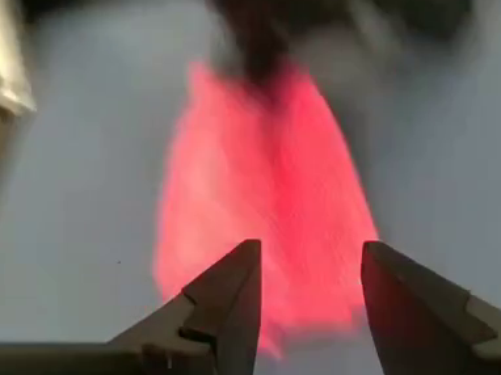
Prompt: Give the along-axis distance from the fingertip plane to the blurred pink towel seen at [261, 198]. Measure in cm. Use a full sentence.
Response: Measured along the approach axis, the fingertips are short of the blurred pink towel seen at [261, 198] by 9.2 centimeters.

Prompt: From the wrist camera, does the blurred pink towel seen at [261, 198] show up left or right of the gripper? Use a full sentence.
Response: To bring the tool in line with the blurred pink towel seen at [261, 198], nudge it left.

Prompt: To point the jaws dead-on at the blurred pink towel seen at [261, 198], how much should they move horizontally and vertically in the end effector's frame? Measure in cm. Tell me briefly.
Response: It's 1.5 centimeters left and 2.0 centimeters down.

